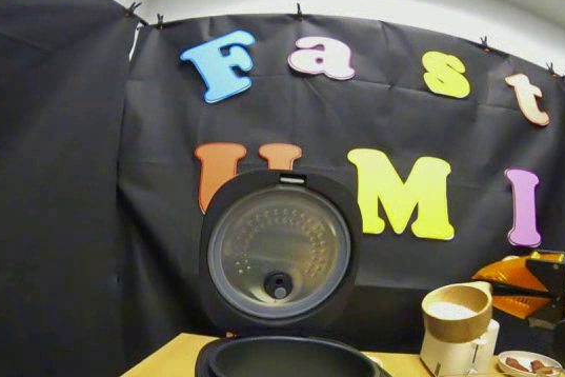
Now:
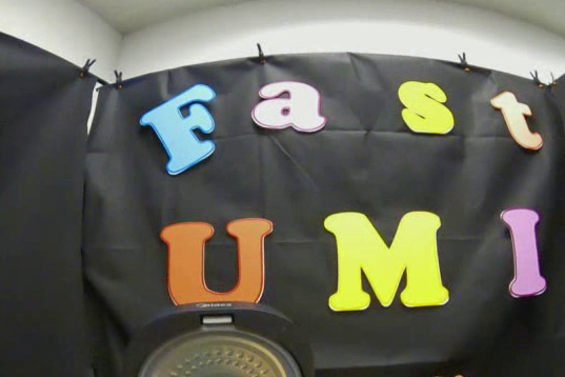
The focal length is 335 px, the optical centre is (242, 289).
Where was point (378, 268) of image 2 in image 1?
[393, 199]
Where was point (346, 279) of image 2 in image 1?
[364, 205]
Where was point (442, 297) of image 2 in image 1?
[448, 233]
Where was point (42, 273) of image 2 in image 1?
[78, 182]
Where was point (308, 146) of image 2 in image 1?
[338, 91]
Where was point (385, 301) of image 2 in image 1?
[398, 229]
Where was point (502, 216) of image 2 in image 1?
[506, 173]
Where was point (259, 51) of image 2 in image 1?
[298, 9]
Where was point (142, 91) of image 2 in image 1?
[183, 32]
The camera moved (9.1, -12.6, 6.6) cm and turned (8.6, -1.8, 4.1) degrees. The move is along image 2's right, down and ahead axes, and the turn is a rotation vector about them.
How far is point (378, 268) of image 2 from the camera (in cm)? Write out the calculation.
Match in image 1: (393, 199)
Lens distortion: too large to triangulate
Estimated depth ≈ 84.1 cm
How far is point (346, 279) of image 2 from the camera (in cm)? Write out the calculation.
Match in image 1: (364, 205)
Lens distortion: too large to triangulate
Estimated depth ≈ 85.2 cm
